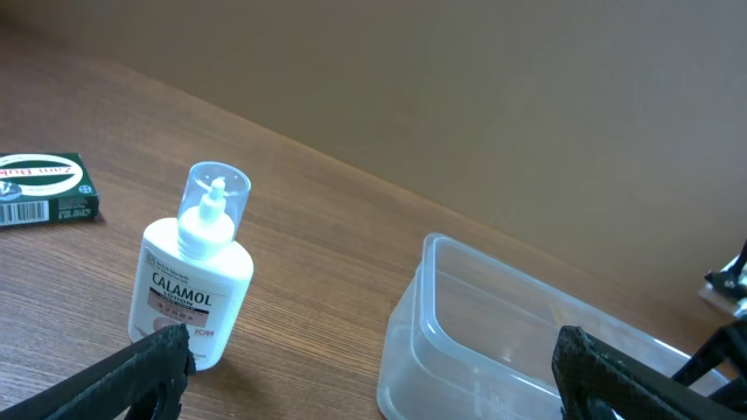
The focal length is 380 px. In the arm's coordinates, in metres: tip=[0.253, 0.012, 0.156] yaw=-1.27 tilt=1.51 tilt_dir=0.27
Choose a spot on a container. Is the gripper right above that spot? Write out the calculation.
Container: pixel (479, 319)
Going straight down, the gripper lands: below the picture
Offset right in the picture ≈ 0.176 m
Offset up in the picture ≈ 0.200 m
Picture right, in the arm's axes = (cos(yaw), sin(yaw)) = (cos(-1.27), sin(-1.27)) = (0.296, -0.955)
Picture up, in the arm's axes = (-sin(yaw), cos(yaw)) = (0.955, 0.296)
Move = offset right · picture right + offset up · picture up = 0.176 · (0.296, -0.955) + 0.200 · (0.955, 0.296) = (0.243, -0.109) m
Goal = tip + move = (0.253, 0.012) + (0.243, -0.109) = (0.496, -0.097) m
Length of the move = √(0.243² + (-0.109)²) = 0.266 m
Lined up (within 0.02 m)? 0.266 ≥ 0.02, so no
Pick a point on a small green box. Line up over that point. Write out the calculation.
Small green box: pixel (48, 191)
Going straight down, the gripper lands: below the picture
Offset right in the picture ≈ -0.195 m
Offset up in the picture ≈ 0.180 m
Picture right, in the arm's axes = (cos(yaw), sin(yaw)) = (cos(-1.27), sin(-1.27)) = (0.296, -0.955)
Picture up, in the arm's axes = (-sin(yaw), cos(yaw)) = (0.955, 0.296)
Move = offset right · picture right + offset up · picture up = -0.195 · (0.296, -0.955) + 0.180 · (0.955, 0.296) = (0.114, 0.240) m
Goal = tip + move = (0.253, 0.012) + (0.114, 0.240) = (0.367, 0.252) m
Length of the move = √(0.114² + 0.240²) = 0.266 m
Lined up to begin with (within 0.02 m)? 0.266 ≥ 0.02, so no
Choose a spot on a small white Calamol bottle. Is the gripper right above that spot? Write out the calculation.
Small white Calamol bottle: pixel (195, 266)
Going straight down, the gripper lands: below the picture
Offset right in the picture ≈ -0.063 m
Offset up in the picture ≈ 0.088 m
Picture right, in the arm's axes = (cos(yaw), sin(yaw)) = (cos(-1.27), sin(-1.27)) = (0.296, -0.955)
Picture up, in the arm's axes = (-sin(yaw), cos(yaw)) = (0.955, 0.296)
Move = offset right · picture right + offset up · picture up = -0.063 · (0.296, -0.955) + 0.088 · (0.955, 0.296) = (0.065, 0.086) m
Goal = tip + move = (0.253, 0.012) + (0.065, 0.086) = (0.318, 0.098) m
Length of the move = √(0.065² + 0.086²) = 0.108 m
Lined up (within 0.02 m)? 0.108 ≥ 0.02, so no
